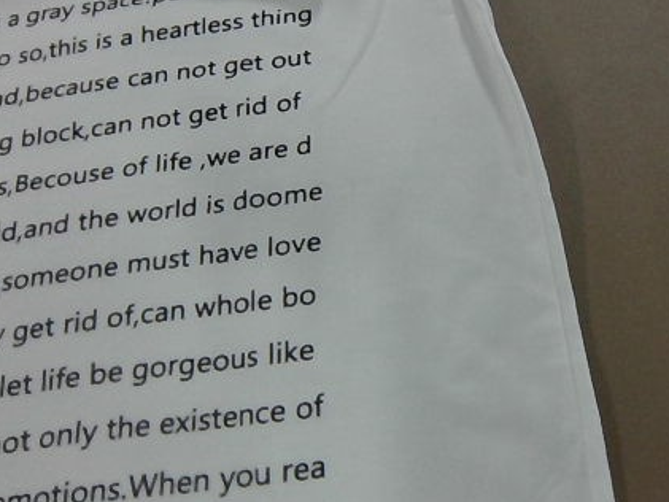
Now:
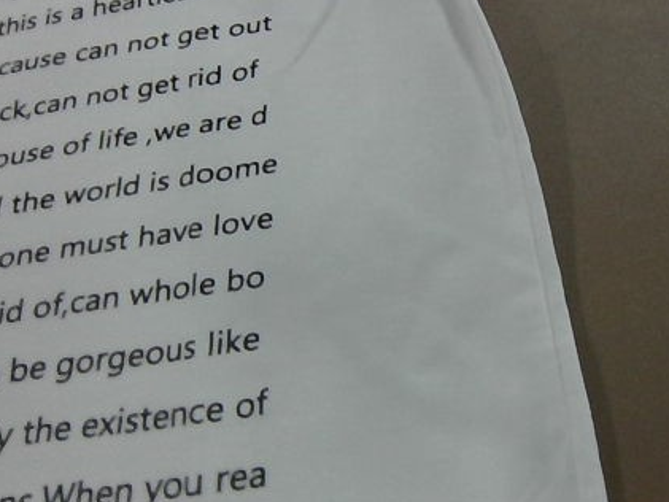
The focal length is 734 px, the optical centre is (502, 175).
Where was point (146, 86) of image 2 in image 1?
[197, 113]
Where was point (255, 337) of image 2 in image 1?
[309, 348]
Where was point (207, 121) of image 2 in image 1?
[256, 149]
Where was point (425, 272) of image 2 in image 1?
[457, 294]
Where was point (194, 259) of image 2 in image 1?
[251, 277]
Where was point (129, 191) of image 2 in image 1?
[187, 212]
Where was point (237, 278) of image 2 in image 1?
[291, 296]
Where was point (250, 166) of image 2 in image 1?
[298, 192]
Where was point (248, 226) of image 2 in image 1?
[299, 248]
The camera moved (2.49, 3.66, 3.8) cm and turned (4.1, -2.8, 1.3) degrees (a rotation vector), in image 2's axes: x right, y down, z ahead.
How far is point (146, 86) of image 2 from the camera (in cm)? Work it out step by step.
In image 1: (197, 113)
Lens distortion: small
Corrected for the turn = (197, 113) rotated by (-4.1, 2.8, -1.3) degrees = (238, 173)
Shift in x = 238 - 146 = 92 px
Pixels from centre = 238 - 502 = -264 px
Depth = (focal length * move right - pixels from centre * move ahead) / shift = (734 * 2.49 - (-264) * 3.8) / 92 = (1827.66 - (-1003.2)) / 92 = 2830.86 / 92 = 30.8 cm
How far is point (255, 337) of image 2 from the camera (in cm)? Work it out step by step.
In image 1: (309, 348)
Lens distortion: small
Corrected for the turn = (309, 348) rotated by (-4.1, 2.8, -1.3) degrees = (348, 406)
Shift in x = 348 - 255 = 93 px
Pixels from centre = 348 - 502 = -154 px
Depth = (focal length * move right - pixels from centre * move ahead) / shift = (734 * 2.49 - (-154) * 3.8) / 93 = (1827.66 - (-585.2)) / 93 = 2412.86 / 93 = 25.9 cm
